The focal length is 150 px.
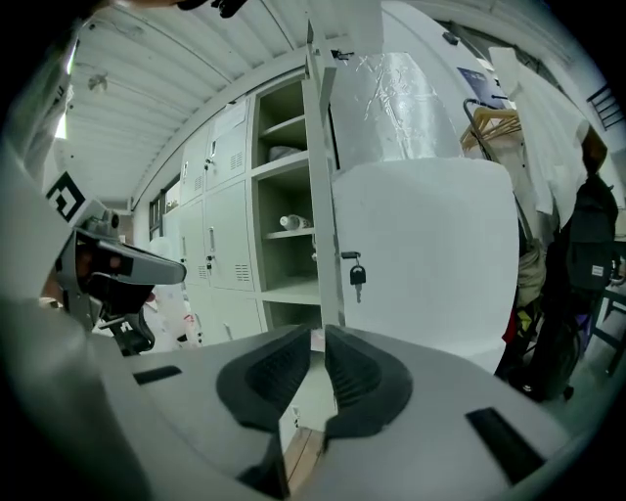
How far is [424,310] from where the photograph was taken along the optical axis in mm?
290

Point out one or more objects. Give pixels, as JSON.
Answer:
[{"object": "padlock", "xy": [355, 274]}]

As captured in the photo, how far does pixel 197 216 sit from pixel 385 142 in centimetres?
86.1

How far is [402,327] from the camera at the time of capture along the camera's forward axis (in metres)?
0.31

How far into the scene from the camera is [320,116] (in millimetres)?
156

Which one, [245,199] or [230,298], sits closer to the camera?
[245,199]

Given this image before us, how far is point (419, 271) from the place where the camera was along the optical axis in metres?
0.29

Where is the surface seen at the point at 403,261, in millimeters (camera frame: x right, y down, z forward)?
(198, 23, 301)

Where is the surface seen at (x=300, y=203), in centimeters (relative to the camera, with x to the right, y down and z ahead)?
(-8.0, -27.7, 81.8)

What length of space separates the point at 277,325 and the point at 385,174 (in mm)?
639

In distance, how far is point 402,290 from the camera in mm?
306

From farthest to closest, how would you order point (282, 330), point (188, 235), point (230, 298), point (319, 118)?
point (188, 235), point (230, 298), point (319, 118), point (282, 330)

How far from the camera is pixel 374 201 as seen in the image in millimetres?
309

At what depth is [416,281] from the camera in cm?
29.4

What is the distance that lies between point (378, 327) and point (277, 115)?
0.99 metres

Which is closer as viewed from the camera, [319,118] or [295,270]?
[319,118]

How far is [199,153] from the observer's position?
591 millimetres

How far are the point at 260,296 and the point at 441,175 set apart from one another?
64.2cm
